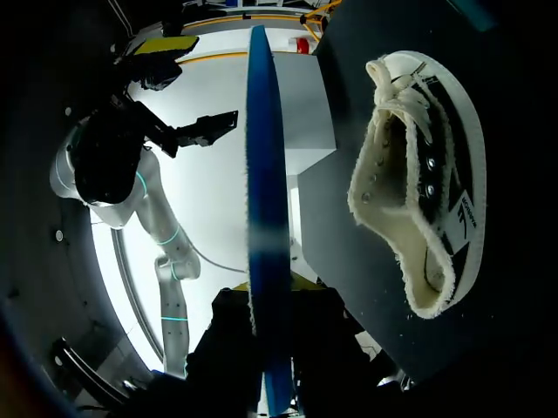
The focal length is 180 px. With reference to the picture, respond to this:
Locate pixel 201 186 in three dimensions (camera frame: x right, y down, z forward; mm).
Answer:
(-685, -174, 1502)

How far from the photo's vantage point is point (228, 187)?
5.045 feet

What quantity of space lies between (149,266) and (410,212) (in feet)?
7.08

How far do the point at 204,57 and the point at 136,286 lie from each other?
8.007ft

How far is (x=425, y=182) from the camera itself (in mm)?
81

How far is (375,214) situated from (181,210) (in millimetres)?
1659

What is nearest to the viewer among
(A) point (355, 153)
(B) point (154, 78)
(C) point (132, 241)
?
(A) point (355, 153)

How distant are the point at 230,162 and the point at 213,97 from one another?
684 millimetres

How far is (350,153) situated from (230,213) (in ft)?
4.47

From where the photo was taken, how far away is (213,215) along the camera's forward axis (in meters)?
1.54

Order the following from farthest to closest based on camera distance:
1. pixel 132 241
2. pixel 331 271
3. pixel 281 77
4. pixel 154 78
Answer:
pixel 132 241 > pixel 154 78 > pixel 331 271 > pixel 281 77

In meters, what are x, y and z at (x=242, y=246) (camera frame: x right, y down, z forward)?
(-0.333, 0.350, 1.590)

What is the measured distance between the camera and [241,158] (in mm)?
1533

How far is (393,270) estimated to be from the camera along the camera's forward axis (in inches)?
8.60

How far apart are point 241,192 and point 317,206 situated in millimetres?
1108

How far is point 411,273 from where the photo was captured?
13.8cm

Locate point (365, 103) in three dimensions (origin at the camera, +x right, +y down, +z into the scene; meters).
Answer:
(0.139, -0.169, 0.242)

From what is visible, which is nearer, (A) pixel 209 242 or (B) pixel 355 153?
(B) pixel 355 153

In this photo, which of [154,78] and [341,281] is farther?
[154,78]

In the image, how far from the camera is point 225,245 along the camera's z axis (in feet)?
5.15

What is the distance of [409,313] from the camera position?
17.1 cm

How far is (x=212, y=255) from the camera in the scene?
155.8cm
